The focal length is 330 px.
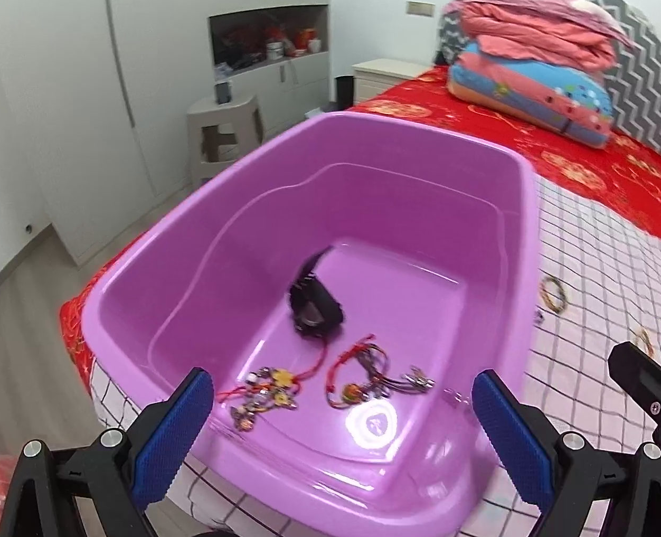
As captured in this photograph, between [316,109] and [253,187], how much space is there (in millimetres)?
2203

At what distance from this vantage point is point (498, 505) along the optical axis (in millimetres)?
217

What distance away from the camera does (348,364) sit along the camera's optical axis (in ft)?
1.086

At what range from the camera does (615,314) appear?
0.359 metres

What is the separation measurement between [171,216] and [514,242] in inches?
10.32

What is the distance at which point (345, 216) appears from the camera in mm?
438

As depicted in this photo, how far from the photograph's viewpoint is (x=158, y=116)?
1.240 meters

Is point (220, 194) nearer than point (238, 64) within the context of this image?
Yes

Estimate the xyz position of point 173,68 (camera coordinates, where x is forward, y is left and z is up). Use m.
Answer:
(1.166, 0.734, 0.932)

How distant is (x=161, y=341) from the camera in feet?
0.752

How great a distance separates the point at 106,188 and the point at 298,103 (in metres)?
1.384

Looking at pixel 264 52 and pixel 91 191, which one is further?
pixel 264 52

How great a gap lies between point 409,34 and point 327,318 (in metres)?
2.091

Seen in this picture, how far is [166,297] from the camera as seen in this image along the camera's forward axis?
0.229 metres

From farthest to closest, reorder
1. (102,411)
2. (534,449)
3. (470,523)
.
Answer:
(102,411), (470,523), (534,449)

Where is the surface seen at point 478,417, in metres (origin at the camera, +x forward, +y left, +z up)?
(0.098, -0.052, -0.053)

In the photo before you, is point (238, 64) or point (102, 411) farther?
point (238, 64)

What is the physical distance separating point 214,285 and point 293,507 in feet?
0.709

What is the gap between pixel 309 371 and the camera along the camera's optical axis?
1.064 ft

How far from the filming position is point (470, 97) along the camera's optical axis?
97.3cm

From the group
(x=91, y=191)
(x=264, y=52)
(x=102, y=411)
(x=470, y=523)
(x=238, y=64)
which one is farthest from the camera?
(x=264, y=52)

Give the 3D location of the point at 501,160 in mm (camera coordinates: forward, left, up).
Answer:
(291, -177, 114)

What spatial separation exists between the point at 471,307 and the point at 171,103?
1.541m
